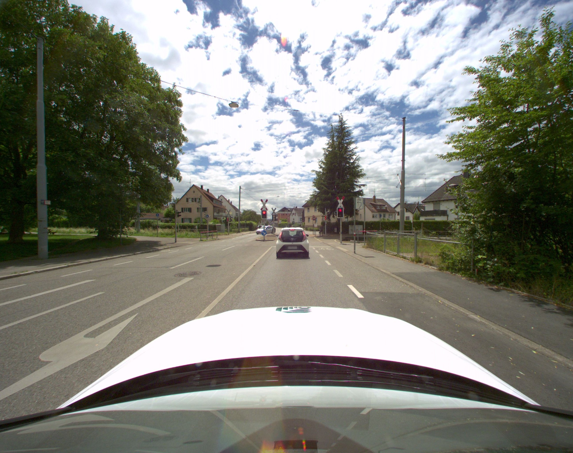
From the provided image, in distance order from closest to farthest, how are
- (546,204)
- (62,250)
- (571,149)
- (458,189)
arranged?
(571,149) → (546,204) → (458,189) → (62,250)

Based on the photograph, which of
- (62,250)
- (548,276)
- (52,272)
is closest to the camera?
(548,276)

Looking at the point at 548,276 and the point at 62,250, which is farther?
the point at 62,250

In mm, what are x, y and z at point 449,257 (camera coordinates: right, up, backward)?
(5073, -1022, -6819)

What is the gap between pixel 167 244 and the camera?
1797 cm

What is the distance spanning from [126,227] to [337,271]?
2082 centimetres

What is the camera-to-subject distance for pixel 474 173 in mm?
5058

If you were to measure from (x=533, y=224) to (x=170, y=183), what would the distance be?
23775mm

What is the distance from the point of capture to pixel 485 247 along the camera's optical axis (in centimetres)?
562

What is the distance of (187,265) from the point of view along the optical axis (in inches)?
339

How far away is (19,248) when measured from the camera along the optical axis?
12.3 metres

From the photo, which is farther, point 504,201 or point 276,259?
point 276,259

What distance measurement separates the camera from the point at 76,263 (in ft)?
30.1

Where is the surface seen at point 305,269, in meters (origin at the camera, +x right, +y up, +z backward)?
(0.53, -1.54, -7.63)

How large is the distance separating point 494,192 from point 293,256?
7.76 metres

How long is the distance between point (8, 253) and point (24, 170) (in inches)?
214

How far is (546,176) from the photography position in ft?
16.7

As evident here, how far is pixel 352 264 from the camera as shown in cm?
839

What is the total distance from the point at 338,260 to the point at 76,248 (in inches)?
634

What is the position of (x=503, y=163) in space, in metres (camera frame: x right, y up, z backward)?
(4.76, 1.36, -4.81)

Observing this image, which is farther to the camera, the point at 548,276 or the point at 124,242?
the point at 124,242

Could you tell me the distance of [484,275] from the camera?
552cm

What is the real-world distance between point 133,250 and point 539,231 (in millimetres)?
18351
